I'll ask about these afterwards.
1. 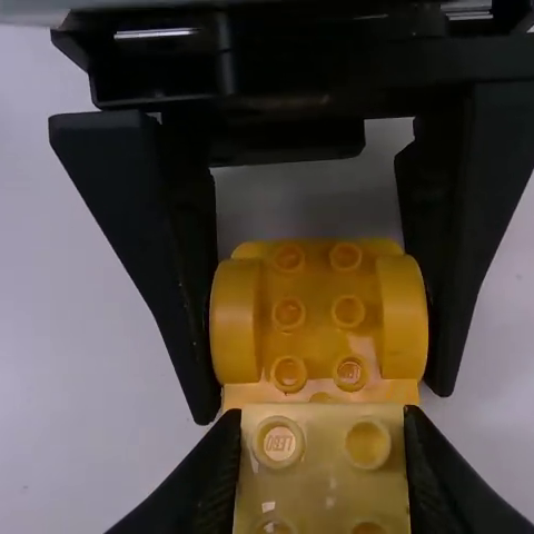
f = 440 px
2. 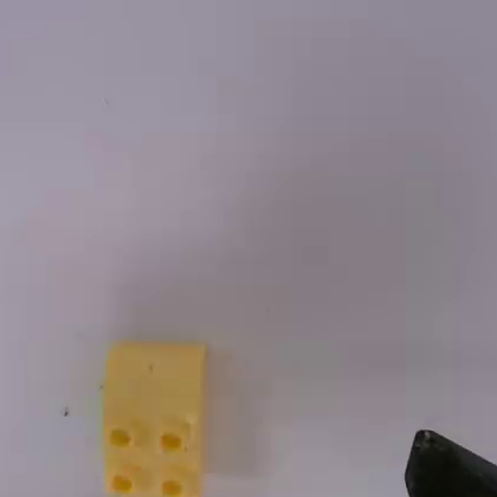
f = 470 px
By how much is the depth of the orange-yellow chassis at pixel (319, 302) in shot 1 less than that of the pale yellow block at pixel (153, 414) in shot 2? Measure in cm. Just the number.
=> 2.7
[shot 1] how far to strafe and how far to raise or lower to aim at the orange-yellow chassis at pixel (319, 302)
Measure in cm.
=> left 0.0 and up 1.8
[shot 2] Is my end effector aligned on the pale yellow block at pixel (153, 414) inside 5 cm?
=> yes
